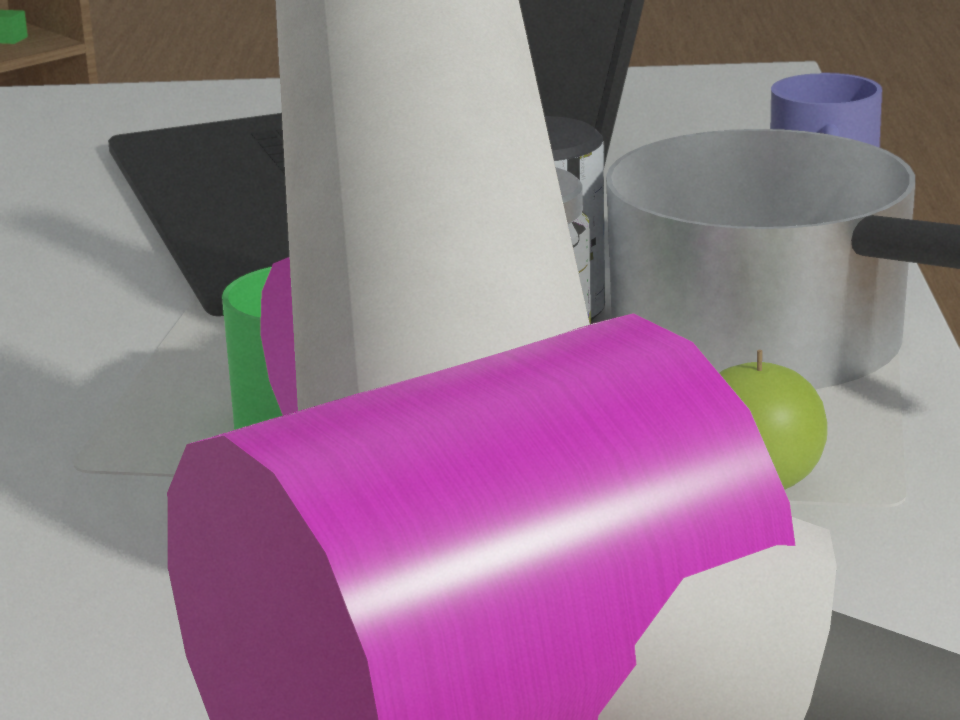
Query: Which is farther from the spot the photo was taken from, the spot at pixel column 773, row 49 or the pot near column 771, row 275?
Result: spot at pixel column 773, row 49
Query: Which of the spot at pixel column 826, row 138 or the spot at pixel column 767, row 419 is the shorter distance from the camera?
Result: spot at pixel column 767, row 419
Query: Depth reading at the spot at pixel column 689, row 211? Use mm. No need to be exact.
Result: 1242
Query: depth of the spot at pixel column 874, row 563
Use mm. No need to be exact.
Result: 951
Query: Tell me the distance from the camera to the spot at pixel column 426, row 327. Use mm. No need to be exact.
Result: 474
Query: Estimate how far the spot at pixel column 826, row 138 lies from the pot near column 771, row 275 in the physical scene. Use mm. No need to be exact.
Result: 161
